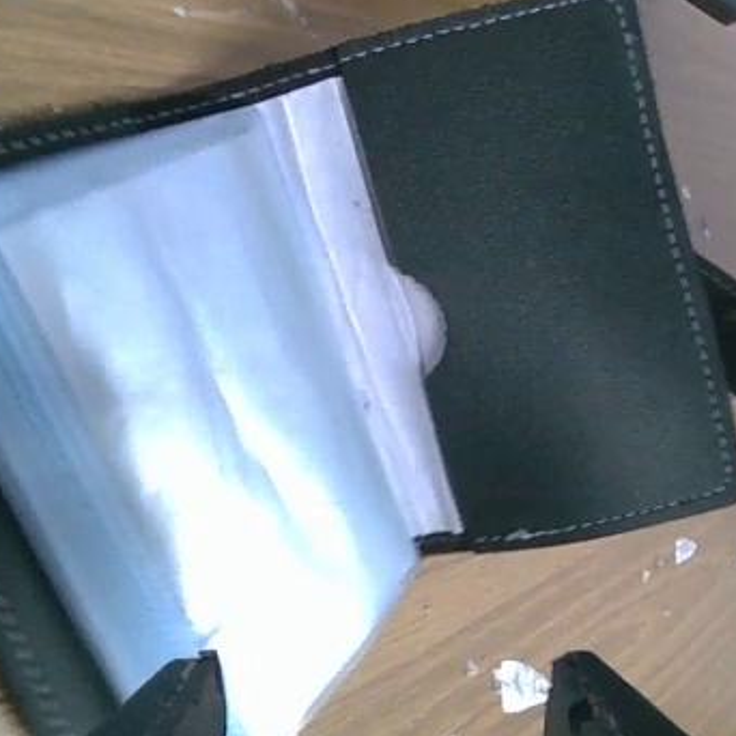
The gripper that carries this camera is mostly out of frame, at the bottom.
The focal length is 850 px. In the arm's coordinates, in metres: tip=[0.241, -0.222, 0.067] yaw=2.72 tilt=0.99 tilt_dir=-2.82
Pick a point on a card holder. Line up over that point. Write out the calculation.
Card holder: pixel (506, 117)
Spot straight below the gripper: (110, 661)
Gap right in the picture ≈ 0.049 m
Gap up in the picture ≈ 0.094 m
Picture right, in the arm's axes = (cos(yaw), sin(yaw)) = (cos(2.72), sin(2.72)) = (-0.912, 0.409)
Picture up, in the arm's axes = (-sin(yaw), cos(yaw)) = (-0.409, -0.912)
Move = gap right × picture right + gap up × picture up = 0.049 × (-0.912, 0.409) + 0.094 × (-0.409, -0.912) = (-0.083, -0.066) m
New position = tip + move = (0.241, -0.222) + (-0.083, -0.066) = (0.158, -0.288) m
Distance to move = √((-0.083)² + (-0.066)²) = 0.106 m
Lined up already (within 0.02 m)? 0.106 ≥ 0.02, so no
